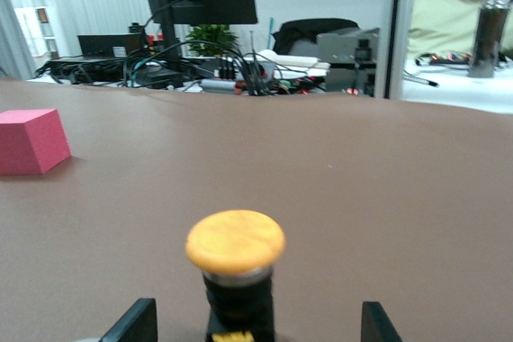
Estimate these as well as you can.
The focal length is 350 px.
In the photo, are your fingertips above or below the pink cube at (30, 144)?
below
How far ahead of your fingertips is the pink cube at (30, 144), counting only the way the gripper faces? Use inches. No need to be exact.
8 in
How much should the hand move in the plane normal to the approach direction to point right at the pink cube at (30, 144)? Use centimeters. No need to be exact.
26 cm left, then 9 cm up
